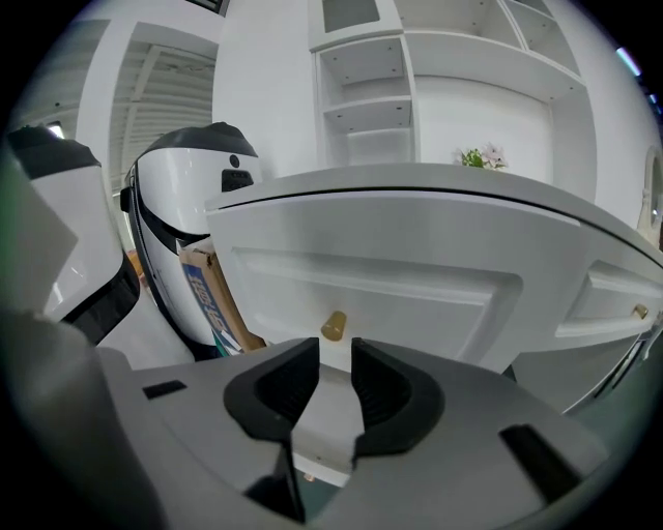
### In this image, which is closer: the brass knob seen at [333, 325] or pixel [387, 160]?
brass knob seen at [333, 325]

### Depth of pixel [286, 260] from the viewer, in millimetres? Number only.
144

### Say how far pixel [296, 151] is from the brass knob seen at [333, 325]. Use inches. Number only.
32.7

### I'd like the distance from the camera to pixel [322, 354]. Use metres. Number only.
0.192

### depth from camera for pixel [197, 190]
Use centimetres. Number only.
36.7

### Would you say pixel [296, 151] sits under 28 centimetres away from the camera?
No

